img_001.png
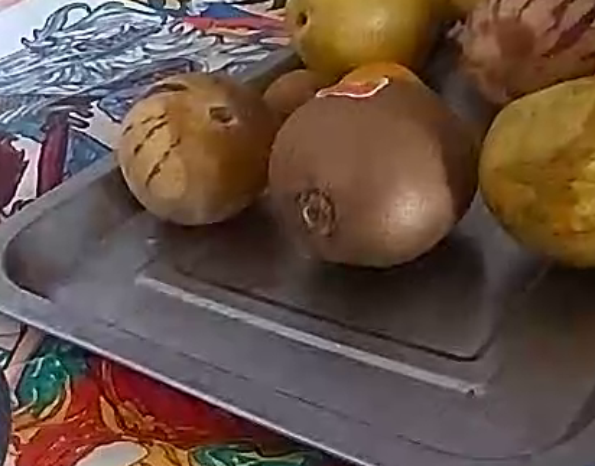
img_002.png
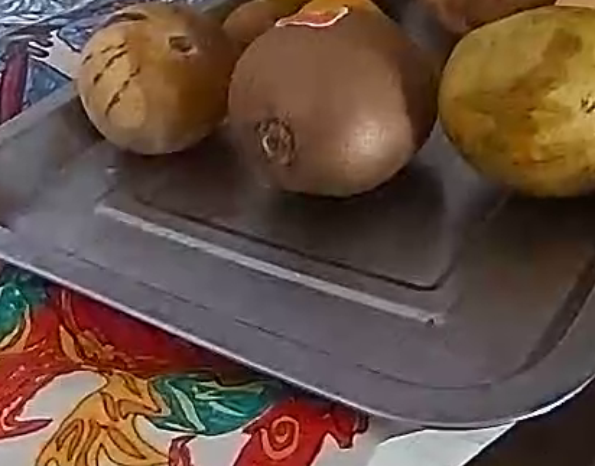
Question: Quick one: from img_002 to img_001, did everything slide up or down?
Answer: down

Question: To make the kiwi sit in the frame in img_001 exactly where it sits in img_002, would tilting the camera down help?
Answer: yes

